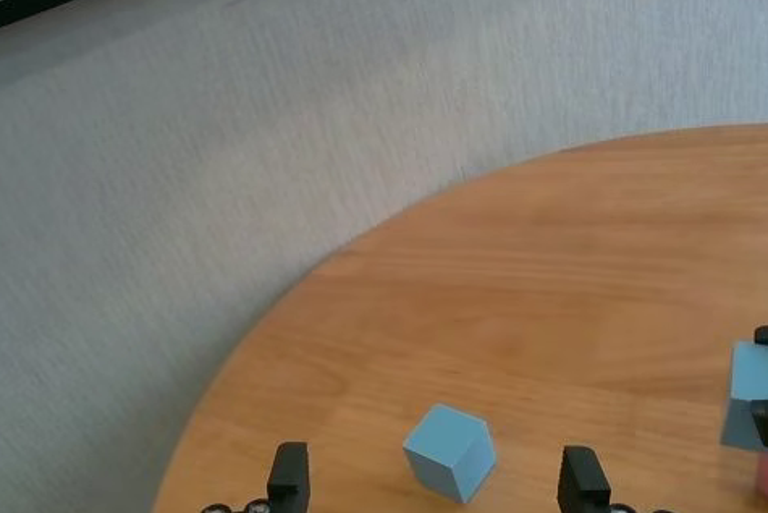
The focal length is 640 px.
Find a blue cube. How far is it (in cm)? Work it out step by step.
Pixel: (451, 453)
Edges: (414, 429), (488, 473)
Span in pixels = √((488 - 414)² + (473 - 429)²) = 86 px
Actual span ≈ 4.2 cm
Distance = focal length · actual span / span in pixels = 640 · 4.2 / 86 = 31.3 cm
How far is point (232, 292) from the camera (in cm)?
50.3
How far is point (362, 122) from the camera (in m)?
0.509
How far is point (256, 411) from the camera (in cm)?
40.4
